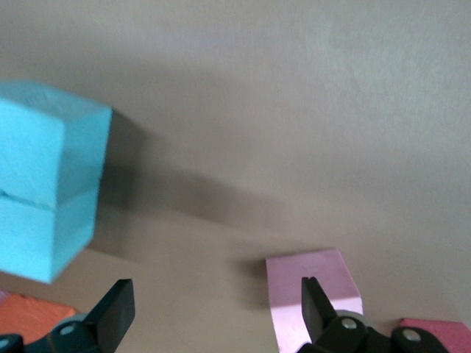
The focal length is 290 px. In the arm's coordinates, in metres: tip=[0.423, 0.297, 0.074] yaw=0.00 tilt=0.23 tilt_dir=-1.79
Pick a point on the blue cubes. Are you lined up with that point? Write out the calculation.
Blue cubes: pixel (45, 184)
Going straight down, the gripper lands at: (228, 217)
Offset right in the image ~ -0.105 m
Offset up in the image ~ 0.052 m
Image right, in the arm's axes = (cos(yaw), sin(yaw)) = (cos(0.00), sin(0.00)) = (1.000, 0.000)
Image up, in the arm's axes = (-sin(yaw), cos(yaw)) = (0.000, 1.000)
Move = offset right * image right + offset up * image up = -0.105 * (1.000, 0.000) + 0.052 * (0.000, 1.000) = (-0.105, 0.052) m
Goal = tip + move = (0.423, 0.297) + (-0.105, 0.052) = (0.318, 0.349) m
Length of the move = sqrt((-0.105)**2 + 0.052**2) = 0.117 m
Lined up (within 0.02 m)? 0.117 >= 0.02, so no
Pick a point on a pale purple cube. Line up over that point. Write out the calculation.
Pale purple cube: pixel (287, 284)
Going straight down, the gripper lands at: (228, 217)
Offset right in the image ~ 0.047 m
Offset up in the image ~ -0.039 m
Image right, in the arm's axes = (cos(yaw), sin(yaw)) = (cos(0.00), sin(0.00)) = (1.000, 0.000)
Image up, in the arm's axes = (-sin(yaw), cos(yaw)) = (0.000, 1.000)
Move = offset right * image right + offset up * image up = 0.047 * (1.000, 0.000) + (-0.039) * (0.000, 1.000) = (0.047, -0.039) m
Goal = tip + move = (0.423, 0.297) + (0.047, -0.039) = (0.470, 0.258) m
Length of the move = sqrt(0.047**2 + (-0.039)**2) = 0.061 m
Already lined up (within 0.02 m)? 0.061 >= 0.02, so no
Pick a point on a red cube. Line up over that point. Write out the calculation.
Red cube: pixel (441, 331)
Going straight down, the gripper lands at: (228, 217)
Offset right in the image ~ 0.195 m
Offset up in the image ~ -0.109 m
Image right, in the arm's axes = (cos(yaw), sin(yaw)) = (cos(0.00), sin(0.00)) = (1.000, 0.000)
Image up, in the arm's axes = (-sin(yaw), cos(yaw)) = (0.000, 1.000)
Move = offset right * image right + offset up * image up = 0.195 * (1.000, 0.000) + (-0.109) * (0.000, 1.000) = (0.195, -0.109) m
Goal = tip + move = (0.423, 0.297) + (0.195, -0.109) = (0.618, 0.188) m
Length of the move = sqrt(0.195**2 + (-0.109)**2) = 0.223 m
Already lined up (within 0.02 m)? 0.223 >= 0.02, so no
